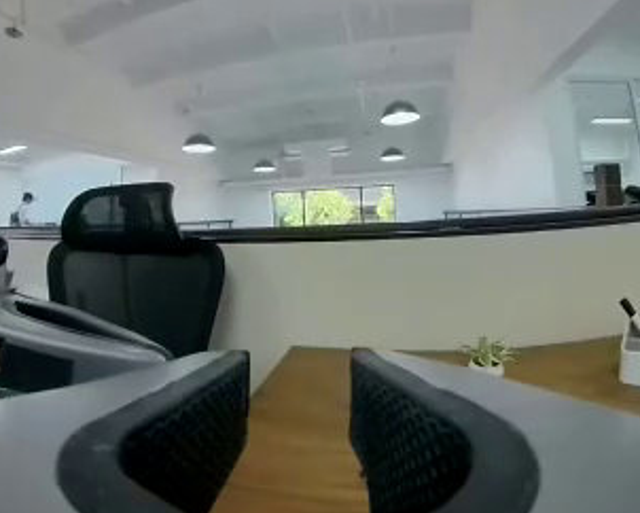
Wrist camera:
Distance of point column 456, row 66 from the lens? 4.20 m
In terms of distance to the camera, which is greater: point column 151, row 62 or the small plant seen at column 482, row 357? Point column 151, row 62
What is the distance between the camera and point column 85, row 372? 0.11 m
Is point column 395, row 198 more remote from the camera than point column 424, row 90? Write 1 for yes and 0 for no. 1
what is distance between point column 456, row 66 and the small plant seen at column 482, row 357 5.11 m
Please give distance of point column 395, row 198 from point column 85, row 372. 5.89 m
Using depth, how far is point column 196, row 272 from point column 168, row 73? 5.02 m
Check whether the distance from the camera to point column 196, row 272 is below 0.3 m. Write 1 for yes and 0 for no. 0
